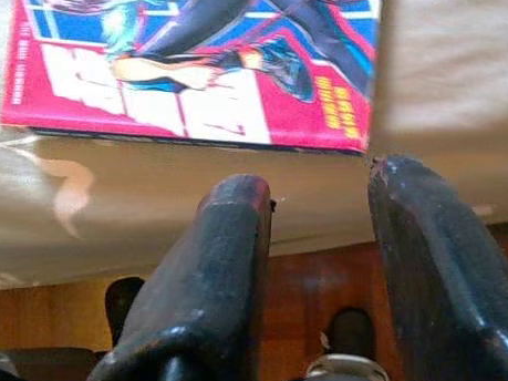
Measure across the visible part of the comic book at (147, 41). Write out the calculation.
Actual span ≈ 20.6 cm
Endpoints: (11, 34), (376, 54)
Span in the image = √((376 − 11)² + (54 − 34)²) = 366 px
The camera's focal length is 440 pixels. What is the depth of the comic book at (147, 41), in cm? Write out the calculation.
Distance from the camera = focal length × actual span ÷ span in the image = 440 × 20.6 ÷ 366 = 24.8 cm
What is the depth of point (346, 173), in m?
0.258
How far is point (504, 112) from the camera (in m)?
0.233
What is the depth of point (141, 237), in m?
0.286
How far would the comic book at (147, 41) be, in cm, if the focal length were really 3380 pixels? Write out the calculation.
Distance from the camera = focal length × actual span ÷ span in the image = 3380 × 20.6 ÷ 366 = 190.2 cm
